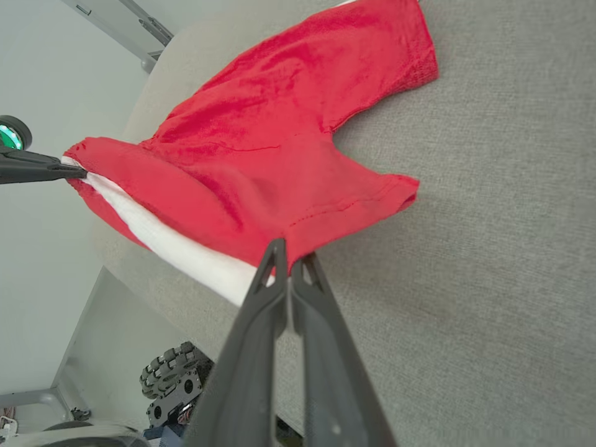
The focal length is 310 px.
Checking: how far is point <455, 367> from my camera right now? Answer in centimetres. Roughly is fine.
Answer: ~20 centimetres
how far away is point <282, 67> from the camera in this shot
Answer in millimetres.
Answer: ~315 millimetres
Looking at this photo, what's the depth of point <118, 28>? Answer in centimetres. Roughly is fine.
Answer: ~102 centimetres
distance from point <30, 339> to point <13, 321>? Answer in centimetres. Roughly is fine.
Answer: ~9 centimetres
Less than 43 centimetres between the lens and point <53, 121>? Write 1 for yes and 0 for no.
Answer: 0
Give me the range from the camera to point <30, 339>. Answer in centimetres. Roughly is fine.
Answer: ~95 centimetres
